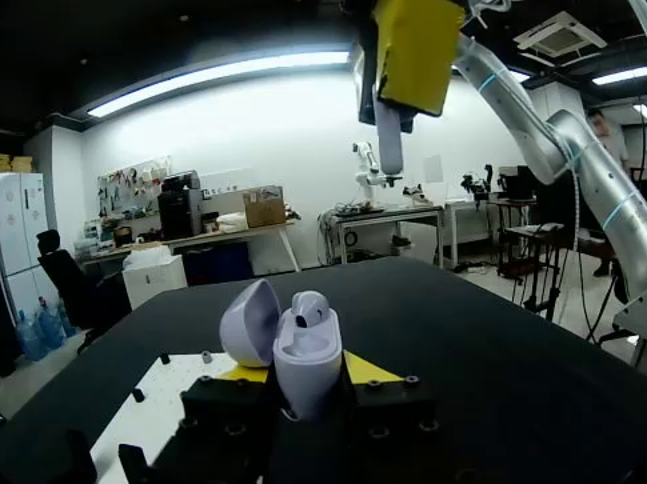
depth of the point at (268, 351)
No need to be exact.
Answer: 0.1 m
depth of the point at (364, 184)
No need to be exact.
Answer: 2.7 m
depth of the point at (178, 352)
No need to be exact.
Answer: 0.3 m
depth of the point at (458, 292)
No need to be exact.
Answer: 0.4 m
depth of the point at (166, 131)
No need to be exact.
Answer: 2.8 m
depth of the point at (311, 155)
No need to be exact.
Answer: 3.0 m
